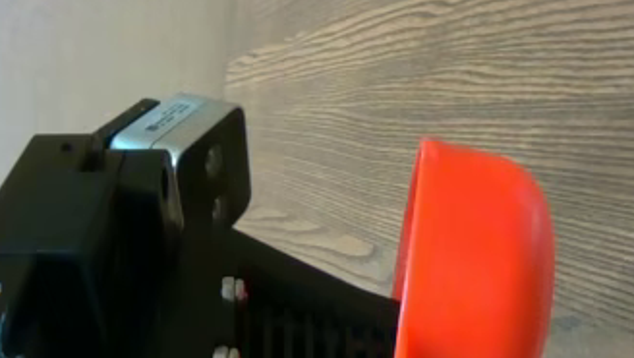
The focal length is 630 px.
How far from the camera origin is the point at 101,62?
30.87 inches

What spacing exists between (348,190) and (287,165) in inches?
5.40

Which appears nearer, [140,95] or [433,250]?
[433,250]

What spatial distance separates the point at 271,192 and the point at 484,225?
19.66 inches

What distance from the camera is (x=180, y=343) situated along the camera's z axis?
0.13 metres

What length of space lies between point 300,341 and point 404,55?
29.2 centimetres

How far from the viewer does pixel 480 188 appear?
123 mm

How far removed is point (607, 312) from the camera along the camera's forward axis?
0.23 m

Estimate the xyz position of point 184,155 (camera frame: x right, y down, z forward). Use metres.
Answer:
(-0.031, -0.005, 0.158)

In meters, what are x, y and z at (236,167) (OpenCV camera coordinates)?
(-0.024, -0.003, 0.199)

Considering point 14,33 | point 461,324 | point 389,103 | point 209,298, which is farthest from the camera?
point 14,33

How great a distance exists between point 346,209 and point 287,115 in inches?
6.76

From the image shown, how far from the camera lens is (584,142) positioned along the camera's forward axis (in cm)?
25.4

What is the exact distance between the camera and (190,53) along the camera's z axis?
826mm

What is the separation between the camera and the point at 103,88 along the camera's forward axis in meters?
0.79

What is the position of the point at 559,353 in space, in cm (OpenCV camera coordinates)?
(10.3, 7.3, 25.0)

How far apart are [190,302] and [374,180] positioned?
295 millimetres

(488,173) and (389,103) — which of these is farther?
(389,103)

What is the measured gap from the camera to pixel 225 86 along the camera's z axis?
82.8 cm

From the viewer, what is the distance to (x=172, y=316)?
0.433ft

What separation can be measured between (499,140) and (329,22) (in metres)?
0.26

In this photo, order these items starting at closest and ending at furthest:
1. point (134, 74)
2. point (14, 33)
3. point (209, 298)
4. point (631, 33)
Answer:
point (209, 298), point (631, 33), point (14, 33), point (134, 74)

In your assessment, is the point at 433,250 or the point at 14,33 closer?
the point at 433,250
